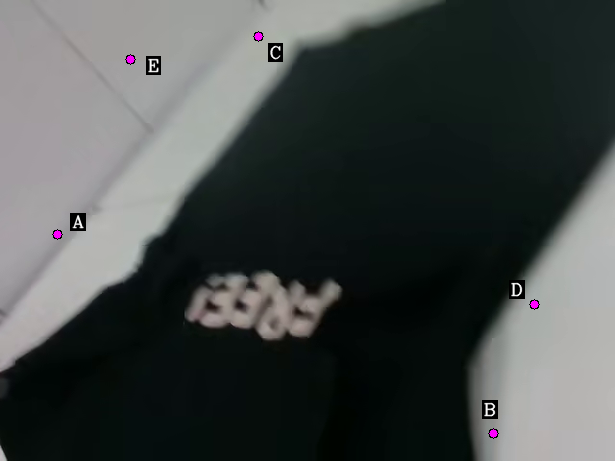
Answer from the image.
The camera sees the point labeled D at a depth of 34.0 centimeters.
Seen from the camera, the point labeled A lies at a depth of 91.6 centimeters.
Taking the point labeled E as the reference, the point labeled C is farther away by 21.2 centimeters.
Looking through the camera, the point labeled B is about 29.7 centimeters away.
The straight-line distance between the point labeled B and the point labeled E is 90.9 centimeters.
